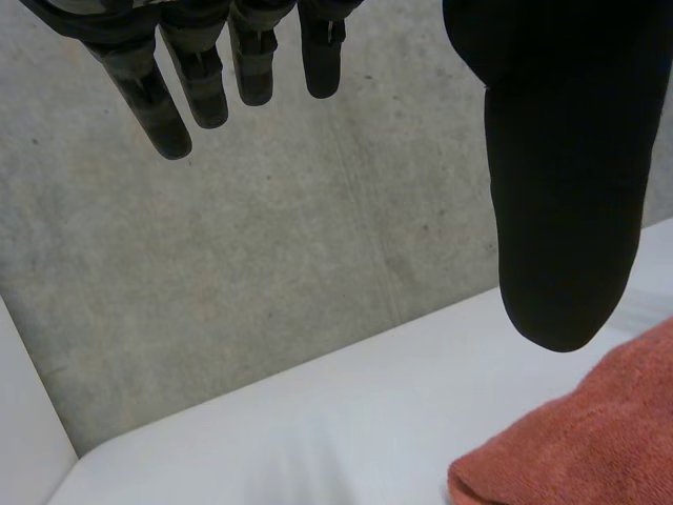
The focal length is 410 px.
<question>Of point column 144, row 436 and point column 265, row 423, which lies nearer to the camera?</question>
<answer>point column 265, row 423</answer>
<question>How far is point column 126, row 358 to point column 159, row 330? Answer in m. Just the number.</question>
<answer>0.067</answer>
<question>How far is point column 126, row 358 from me, looking through this camera? Answer in m. Just the number.</question>
<answer>0.658</answer>
<question>What distance is there between point column 124, row 233 and point column 144, row 436? Answer in m. Just the number.</question>
<answer>0.316</answer>
<question>Camera distance of point column 23, row 242? Answer in m. Just the number.</question>
<answer>0.613</answer>
